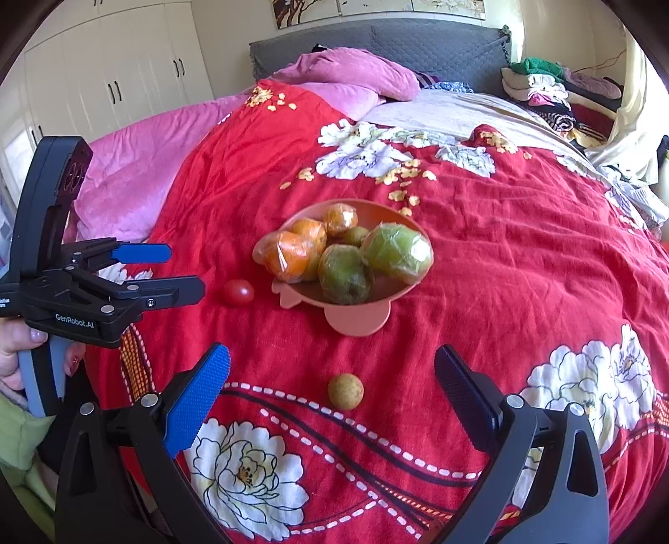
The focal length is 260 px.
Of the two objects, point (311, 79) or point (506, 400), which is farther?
point (311, 79)

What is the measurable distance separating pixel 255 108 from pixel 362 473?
1.801 feet

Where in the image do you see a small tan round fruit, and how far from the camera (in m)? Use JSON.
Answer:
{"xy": [345, 390], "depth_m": 0.146}

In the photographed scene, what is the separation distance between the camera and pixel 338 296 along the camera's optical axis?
7.72 inches

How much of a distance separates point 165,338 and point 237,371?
0.088 meters

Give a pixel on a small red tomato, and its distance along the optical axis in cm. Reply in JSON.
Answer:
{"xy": [238, 292], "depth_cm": 21.5}

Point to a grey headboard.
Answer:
(418, 46)

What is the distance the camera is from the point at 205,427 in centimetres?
14.7

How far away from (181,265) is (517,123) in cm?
104.1

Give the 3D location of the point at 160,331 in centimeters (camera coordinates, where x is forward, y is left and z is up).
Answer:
(20.6, 16.6, -5.4)

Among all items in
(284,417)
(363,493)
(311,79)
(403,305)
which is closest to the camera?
(363,493)

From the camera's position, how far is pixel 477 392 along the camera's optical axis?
0.236 feet

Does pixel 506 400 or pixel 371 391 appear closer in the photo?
pixel 506 400

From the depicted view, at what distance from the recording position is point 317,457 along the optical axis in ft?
0.420

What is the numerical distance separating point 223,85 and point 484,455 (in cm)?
310.8

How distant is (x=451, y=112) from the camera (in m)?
0.698

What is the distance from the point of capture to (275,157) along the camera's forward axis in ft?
1.438

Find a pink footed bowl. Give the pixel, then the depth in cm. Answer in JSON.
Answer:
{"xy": [376, 209], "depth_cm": 26.5}

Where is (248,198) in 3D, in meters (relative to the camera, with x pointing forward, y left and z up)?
(0.344, 0.118, 0.110)

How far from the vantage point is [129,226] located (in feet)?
1.087

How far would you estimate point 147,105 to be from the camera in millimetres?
1504
